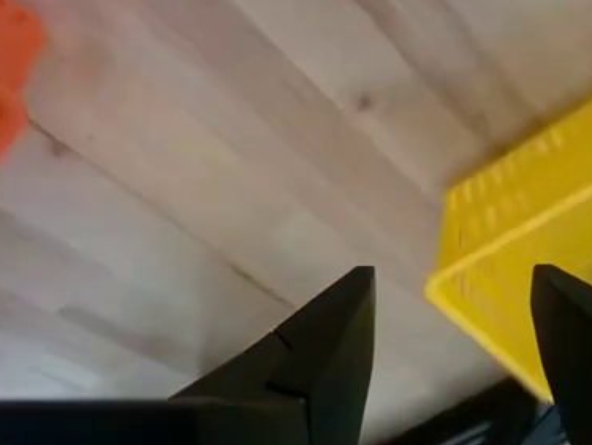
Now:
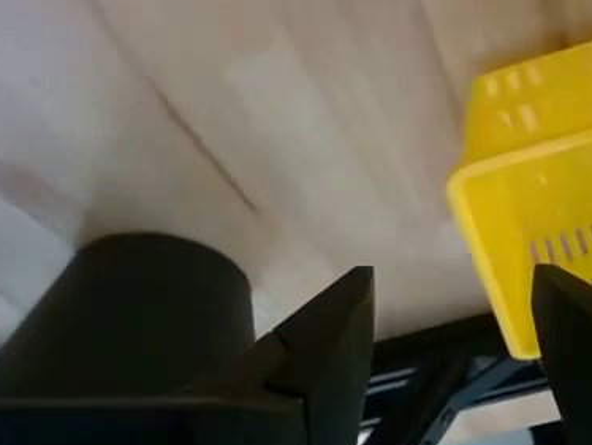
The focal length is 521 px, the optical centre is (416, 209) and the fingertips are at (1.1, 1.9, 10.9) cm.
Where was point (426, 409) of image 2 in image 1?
out of view
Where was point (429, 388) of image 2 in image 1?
[503, 441]
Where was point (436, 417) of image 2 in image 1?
out of view
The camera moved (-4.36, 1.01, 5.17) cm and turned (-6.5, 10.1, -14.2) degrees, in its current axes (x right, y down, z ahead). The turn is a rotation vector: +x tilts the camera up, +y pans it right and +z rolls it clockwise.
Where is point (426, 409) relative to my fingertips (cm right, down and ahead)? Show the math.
In image 1: out of view, so can't triangulate
Depth by eye ≈ 28.0 cm
Right of the camera = (x - centre x) · depth / focal length = (426 - 416) · 28.0 / 521 = 0.5 cm
Down from the camera = (y - centre y) · depth / focal length = (409 - 209) · 28.0 / 521 = 10.7 cm
From the fingertips = (right, down, depth) - fingertips = (0.5, 10.7, 28.0) - (1.1, 1.9, 10.9) = (-0.6, 8.8, 17.1) cm
Between the fingers? no
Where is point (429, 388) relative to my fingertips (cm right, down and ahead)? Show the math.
In image 1: (503, 441)
Lens distortion: small
Without the rotation = (503, 441) rotated by (6.5, -10.1, 14.2) degrees = (360, 375)
Shift in x = 360 - 429 = -69 px
Pixels from centre = 360 - 416 = -56 px
Depth = (focal length · move right - pixels from centre · move ahead) / shift = (521 · (-4.36) - (-56) · 5.17) / (-69) = (-2271.56 - (-289.52)) / (-69) = -1982.04 / (-69) = 28.7 cm
Right of the camera = (x - centre x) · depth / focal length = (429 - 416) · 28.7 / 521 = 0.7 cm
Down from the camera = (y - centre y) · depth / focal length = (388 - 209) · 28.7 / 521 = 9.9 cm
From the fingertips = (right, down, depth) - fingertips = (0.7, 9.9, 28.7) - (1.1, 1.9, 10.9) = (-0.4, 8.0, 17.8) cm
Between the fingers? no
